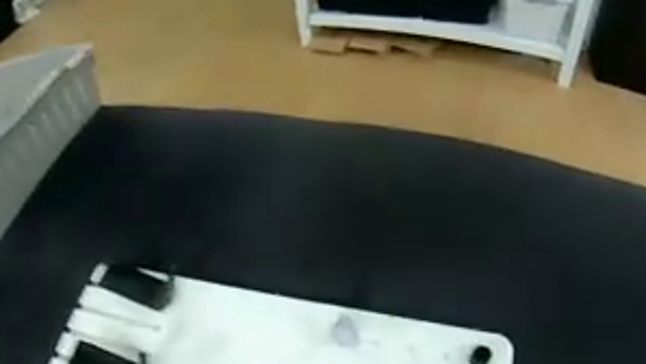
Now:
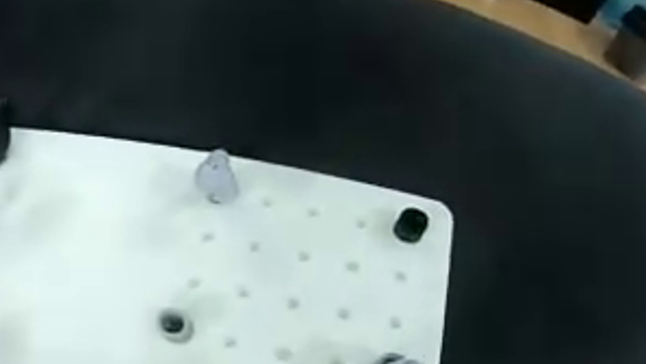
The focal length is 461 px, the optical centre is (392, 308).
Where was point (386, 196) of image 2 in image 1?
[464, 335]
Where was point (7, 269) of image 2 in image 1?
out of view
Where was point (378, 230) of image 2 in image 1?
[458, 361]
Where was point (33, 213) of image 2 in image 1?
[201, 345]
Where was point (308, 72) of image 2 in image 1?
[401, 233]
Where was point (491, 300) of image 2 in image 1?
out of view
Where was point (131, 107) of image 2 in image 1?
[267, 264]
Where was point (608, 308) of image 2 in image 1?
out of view
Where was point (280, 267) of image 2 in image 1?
out of view
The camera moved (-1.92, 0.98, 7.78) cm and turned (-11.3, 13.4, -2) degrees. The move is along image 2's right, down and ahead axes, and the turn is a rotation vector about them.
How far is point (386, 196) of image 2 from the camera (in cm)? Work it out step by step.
In image 1: (464, 335)
Lens distortion: small
Corrected for the turn = (464, 335) rotated by (11.3, -13.4, 2) degrees = (356, 244)
Shift in y = 244 - 196 = 48 px
Pixels from centre = 244 - 308 = -64 px
Depth = (focal length * move down - pixels from centre * move ahead) / shift = (461 * 0.98 - (-64) * 7.78) / 48 = (451.78 - (-497.92)) / 48 = 949.7 / 48 = 19.8 cm
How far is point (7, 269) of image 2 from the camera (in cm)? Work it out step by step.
In image 1: out of view, so can't triangulate
Depth by eye: about 14.3 cm
